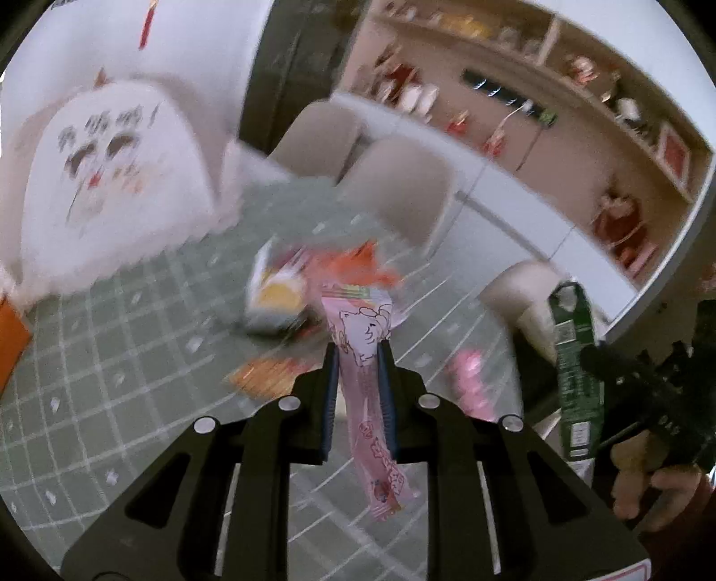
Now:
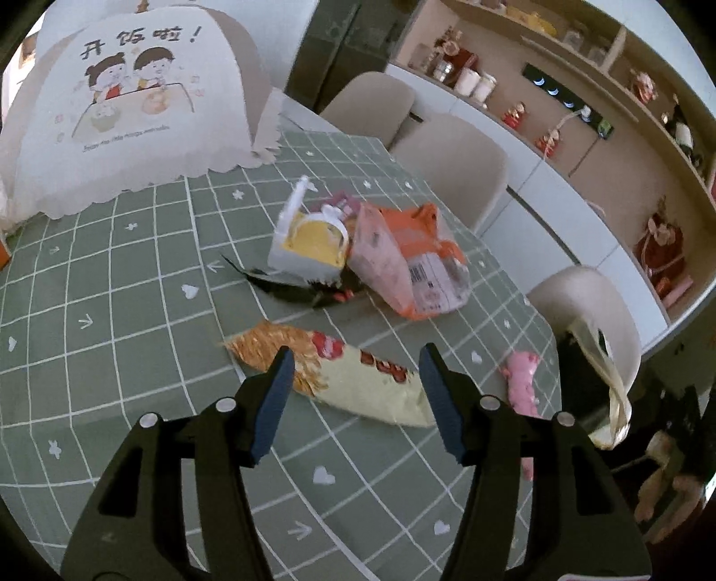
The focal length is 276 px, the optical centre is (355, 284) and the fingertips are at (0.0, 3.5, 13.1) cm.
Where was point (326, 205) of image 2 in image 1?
[281, 268]
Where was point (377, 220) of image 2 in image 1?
[327, 265]
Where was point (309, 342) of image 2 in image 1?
[285, 368]
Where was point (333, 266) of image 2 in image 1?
[295, 310]
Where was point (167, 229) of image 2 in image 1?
[164, 297]
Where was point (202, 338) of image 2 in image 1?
[210, 377]
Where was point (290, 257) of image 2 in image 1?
[261, 310]
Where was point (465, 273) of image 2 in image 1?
[404, 294]
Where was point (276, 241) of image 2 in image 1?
[248, 297]
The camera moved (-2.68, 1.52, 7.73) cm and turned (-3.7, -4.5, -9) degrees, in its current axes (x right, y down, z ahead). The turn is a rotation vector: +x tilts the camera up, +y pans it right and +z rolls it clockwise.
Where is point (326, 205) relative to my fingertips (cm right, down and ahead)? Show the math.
In image 1: (281, 268)
Lens distortion: small
Corrected for the turn = (281, 268) rotated by (3.7, 4.5, 9) degrees = (308, 241)
Shift in y = 241 - 205 = 36 px
Pixels from centre = 241 - 284 = -43 px
Depth = (focal length * move down - pixels from centre * move ahead) / shift = (276 * 1.52 - (-43) * 7.73) / 36 = (419.52 - (-332.39)) / 36 = 751.91 / 36 = 20.9 cm
Right of the camera ~ -2.3 cm
Down from the camera ~ -6.2 cm
From the fingertips = (right, down, depth) - fingertips = (-2.3, -6.2, 20.9) - (0.0, 3.5, 13.1) = (-2.3, -9.7, 7.8) cm
If I closed now, would that point be between the fingertips? no
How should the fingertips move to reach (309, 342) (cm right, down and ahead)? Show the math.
In image 1: (285, 368)
Lens distortion: too large to triangulate
Depth ~ 17.9 cm
Right of the camera = (x - centre x) * depth / focal length = (309 - 355) * 17.9 / 276 = -3.0 cm
Down from the camera = (y - centre y) * depth / focal length = (342 - 284) * 17.9 / 276 = 3.8 cm
From the fingertips = (right, down, depth) - fingertips = (-3.0, 3.8, 17.9) - (0.0, 3.5, 13.1) = (-3.0, 0.3, 4.8) cm
If I closed now, would that point be between the fingertips? no
